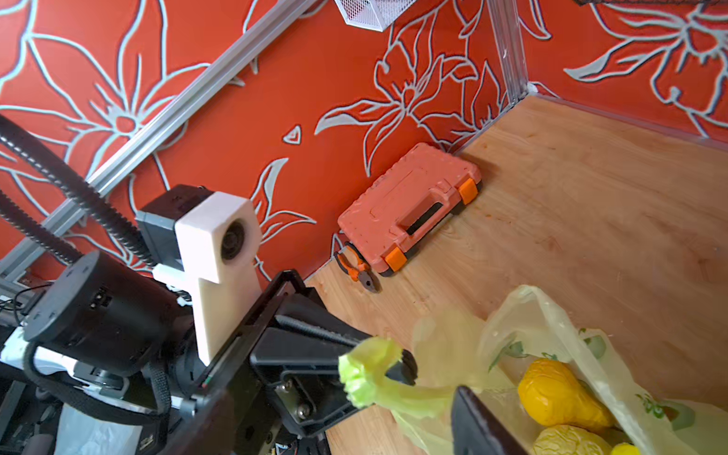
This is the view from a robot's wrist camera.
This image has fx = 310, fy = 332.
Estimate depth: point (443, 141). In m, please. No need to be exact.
0.79m
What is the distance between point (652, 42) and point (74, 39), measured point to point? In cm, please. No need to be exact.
84cm
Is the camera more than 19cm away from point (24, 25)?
yes
